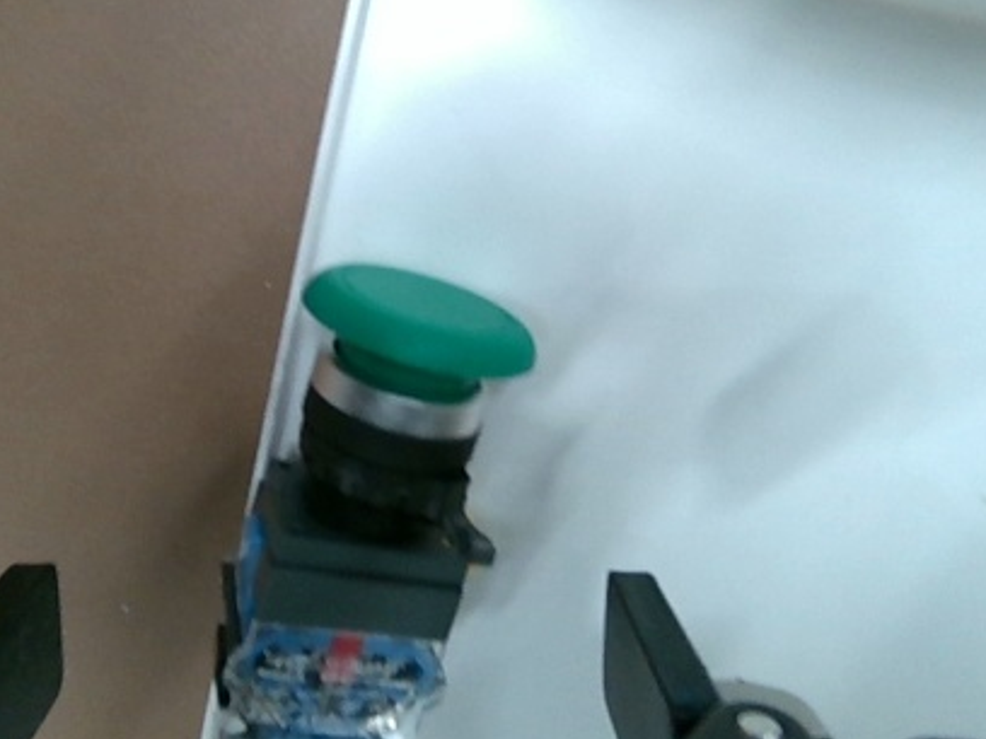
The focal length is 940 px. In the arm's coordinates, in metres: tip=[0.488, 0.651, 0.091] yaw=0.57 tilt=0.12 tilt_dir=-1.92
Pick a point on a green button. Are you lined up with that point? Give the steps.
Green button: at (370, 505)
Where the gripper would land: (340, 595)
Gap right in the picture: about 0.005 m
Gap up in the picture: about 0.016 m
Picture right, in the arm's axes = (cos(yaw), sin(yaw)) = (cos(0.57), sin(0.57)) = (0.842, 0.540)
Picture up, in the arm's axes = (-sin(yaw), cos(yaw)) = (-0.540, 0.842)
Move = gap right * picture right + gap up * picture up = 0.005 * (0.842, 0.540) + 0.016 * (-0.540, 0.842) = (-0.004, 0.016) m
Target = tip + move = (0.488, 0.651) + (-0.004, 0.016) = (0.484, 0.667) m
Distance to move = sqrt((-0.004)^2 + 0.016^2) = 0.016 m
Lined up (within 0.02 m)? 0.016 < 0.02, so yes
